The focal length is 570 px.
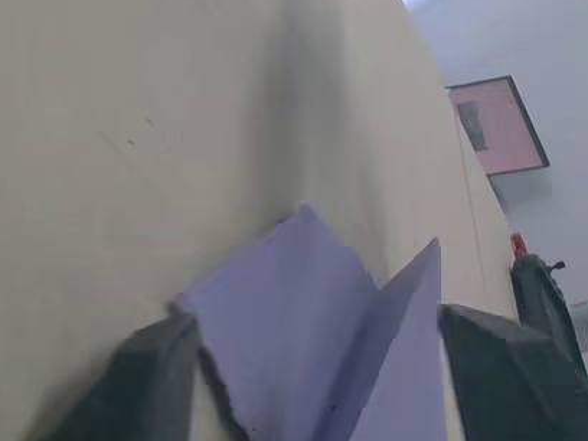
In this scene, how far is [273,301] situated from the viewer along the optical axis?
0.121 metres

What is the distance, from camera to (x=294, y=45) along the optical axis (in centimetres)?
22.1

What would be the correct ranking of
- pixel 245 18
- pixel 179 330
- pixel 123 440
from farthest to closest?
pixel 245 18 > pixel 179 330 > pixel 123 440

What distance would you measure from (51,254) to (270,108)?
10.8 cm

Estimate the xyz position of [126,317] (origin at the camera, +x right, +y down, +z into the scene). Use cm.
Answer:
(-2.8, 1.6, 9.3)

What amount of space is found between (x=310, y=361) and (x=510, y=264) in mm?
532

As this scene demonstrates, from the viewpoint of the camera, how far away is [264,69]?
186 mm

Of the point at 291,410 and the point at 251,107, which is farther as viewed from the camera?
the point at 251,107

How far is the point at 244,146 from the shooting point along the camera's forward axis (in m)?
0.155

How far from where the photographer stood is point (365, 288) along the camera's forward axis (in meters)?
0.173

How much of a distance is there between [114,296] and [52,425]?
2.4 centimetres

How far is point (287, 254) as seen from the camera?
137 mm

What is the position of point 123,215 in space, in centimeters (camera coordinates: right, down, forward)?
(-3.1, -0.1, 10.1)

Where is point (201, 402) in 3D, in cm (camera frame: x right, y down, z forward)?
(-1.6, 3.0, 9.2)

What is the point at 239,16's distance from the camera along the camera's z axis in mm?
184

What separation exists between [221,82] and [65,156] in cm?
7.0

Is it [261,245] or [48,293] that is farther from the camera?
[261,245]

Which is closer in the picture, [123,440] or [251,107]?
[123,440]

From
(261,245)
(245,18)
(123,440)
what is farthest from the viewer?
(245,18)

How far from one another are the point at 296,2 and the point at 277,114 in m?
0.080

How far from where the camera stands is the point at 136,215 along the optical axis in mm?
104

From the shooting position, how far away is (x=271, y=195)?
15.8cm

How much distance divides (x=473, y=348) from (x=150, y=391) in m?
0.048
